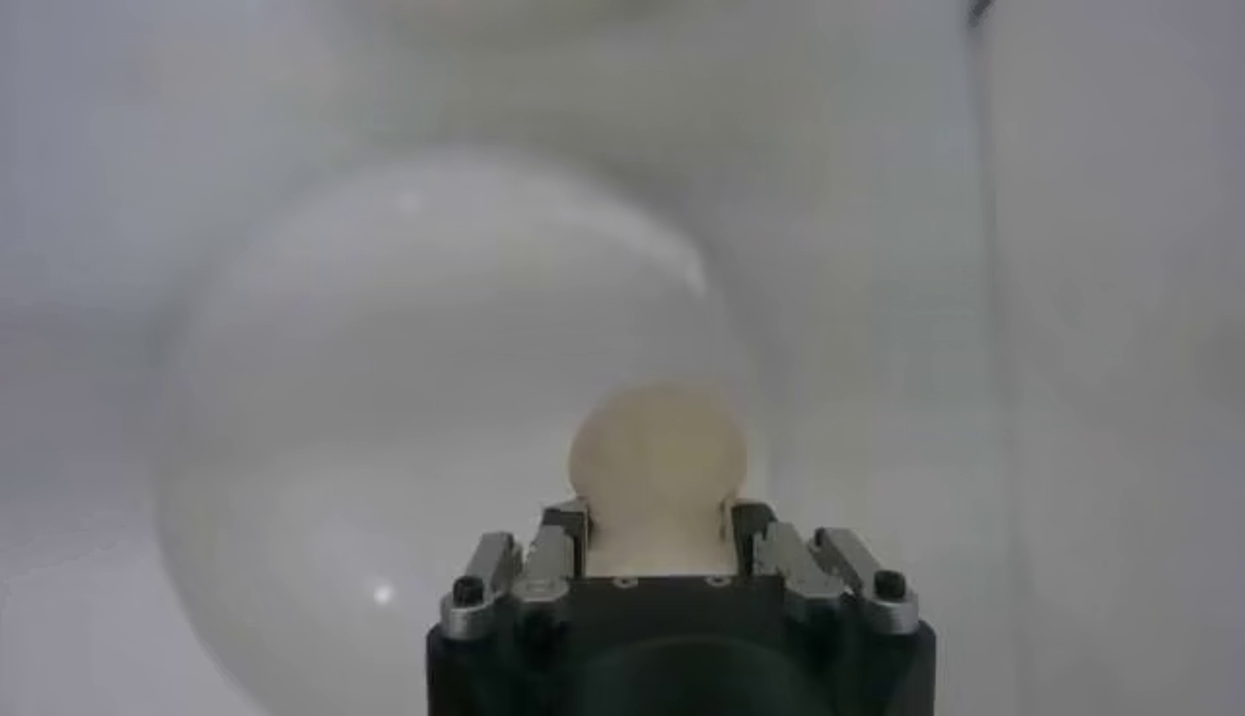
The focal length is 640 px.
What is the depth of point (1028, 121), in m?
0.41
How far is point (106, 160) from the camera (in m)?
0.32
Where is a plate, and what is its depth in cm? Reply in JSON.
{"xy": [349, 392], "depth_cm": 33.2}
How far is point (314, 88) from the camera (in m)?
0.34
